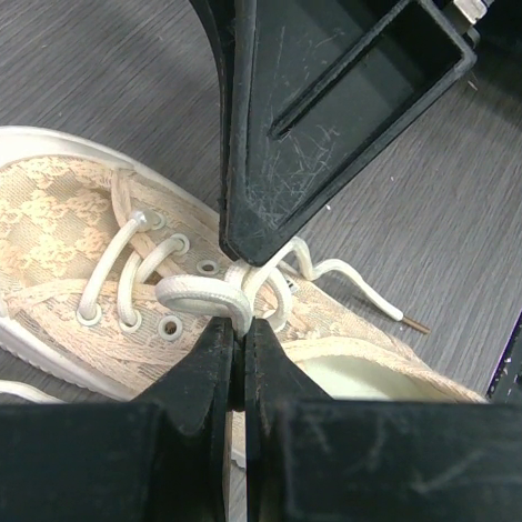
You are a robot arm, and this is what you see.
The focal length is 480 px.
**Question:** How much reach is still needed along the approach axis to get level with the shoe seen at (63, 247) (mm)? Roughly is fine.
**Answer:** 50

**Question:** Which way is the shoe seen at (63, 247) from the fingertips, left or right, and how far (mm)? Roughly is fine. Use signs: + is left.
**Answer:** +71

